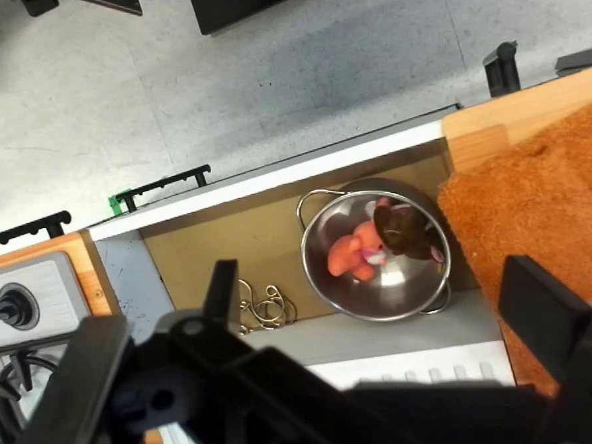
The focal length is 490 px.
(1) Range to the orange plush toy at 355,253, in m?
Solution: 0.427
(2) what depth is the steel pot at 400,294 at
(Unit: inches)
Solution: 16.9
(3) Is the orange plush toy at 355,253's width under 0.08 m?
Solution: yes
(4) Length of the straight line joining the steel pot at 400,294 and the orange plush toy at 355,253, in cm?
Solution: 5.3
